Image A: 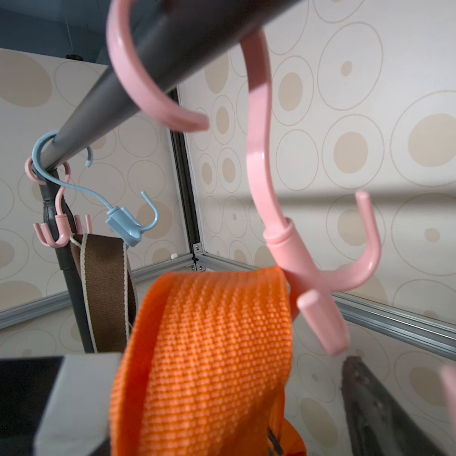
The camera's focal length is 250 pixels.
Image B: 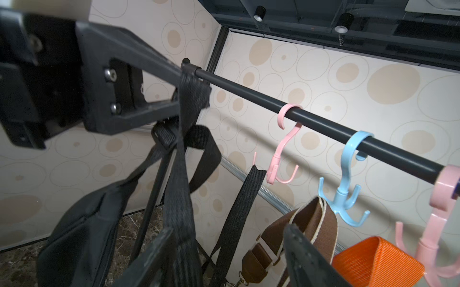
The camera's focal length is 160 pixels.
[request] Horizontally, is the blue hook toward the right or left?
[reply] Right
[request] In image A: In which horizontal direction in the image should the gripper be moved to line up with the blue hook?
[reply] Left
